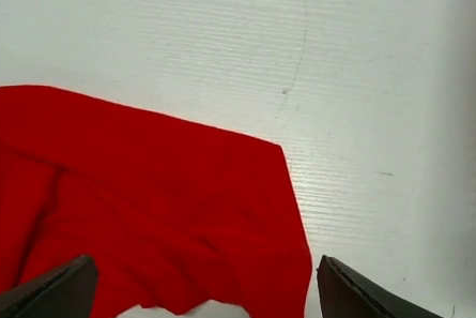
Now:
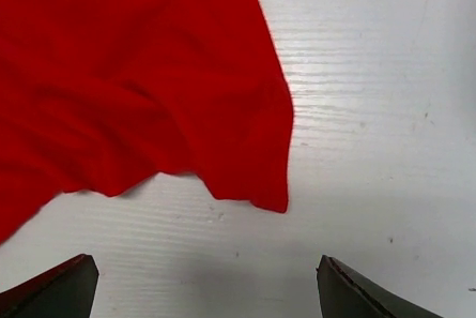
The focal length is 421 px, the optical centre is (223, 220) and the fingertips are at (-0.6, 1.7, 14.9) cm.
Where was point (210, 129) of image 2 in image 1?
[252, 273]
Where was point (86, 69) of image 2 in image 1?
[170, 222]
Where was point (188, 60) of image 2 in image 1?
[242, 224]
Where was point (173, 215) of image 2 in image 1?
out of view
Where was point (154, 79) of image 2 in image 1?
[217, 235]
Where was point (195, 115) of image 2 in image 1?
[243, 263]
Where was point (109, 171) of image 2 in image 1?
[177, 296]
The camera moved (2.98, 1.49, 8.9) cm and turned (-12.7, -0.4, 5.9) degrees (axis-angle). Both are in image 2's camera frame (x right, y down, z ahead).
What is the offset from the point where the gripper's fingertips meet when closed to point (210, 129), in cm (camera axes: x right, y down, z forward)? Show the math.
Match in image 1: (252, 273)
Lens distortion: small
Without the rotation = (252, 273) rotated by (12.7, 0.4, -5.9) degrees = (255, 176)
Shift in y = 176 - 129 = 47 px
Pixels from centre = 176 - 220 = -44 px
Depth = (focal length * move down - pixels from centre * move ahead) / shift = (421 * 1.49 - (-44) * 8.9) / 47 = (627.29 - (-391.6)) / 47 = 1018.89 / 47 = 21.7 cm
Right of the camera = (x - centre x) * depth / focal length = (210 - 223) * 21.7 / 421 = -0.7 cm
Down from the camera = (y - centre y) * depth / focal length = (129 - 220) * 21.7 / 421 = -4.7 cm
Offset = (right, down, depth) - fingertips = (-0.7, -4.7, 21.7) - (-0.6, 1.7, 14.9) = (-0.1, -6.4, 6.8) cm
Would the fingertips close on that exact spot? no
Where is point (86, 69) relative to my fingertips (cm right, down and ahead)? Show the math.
Match in image 1: (170, 222)
Lens distortion: small
Without the rotation = (170, 222) rotated by (12.7, 0.4, -5.9) degrees = (167, 133)
Shift in x = 167 - 86 = 81 px
Pixels from centre = 167 - 223 = -56 px
Depth = (focal length * move right - pixels from centre * move ahead) / shift = (421 * 2.98 - (-56) * 8.9) / 81 = (1254.58 - (-498.4)) / 81 = 1752.98 / 81 = 21.6 cm
Right of the camera = (x - centre x) * depth / focal length = (86 - 223) * 21.6 / 421 = -7.0 cm
Down from the camera = (y - centre y) * depth / focal length = (69 - 220) * 21.6 / 421 = -7.7 cm
Offset = (right, down, depth) - fingertips = (-7.0, -7.7, 21.6) - (-0.6, 1.7, 14.9) = (-6.4, -9.4, 6.7) cm
Would the fingertips close on that exact spot? no
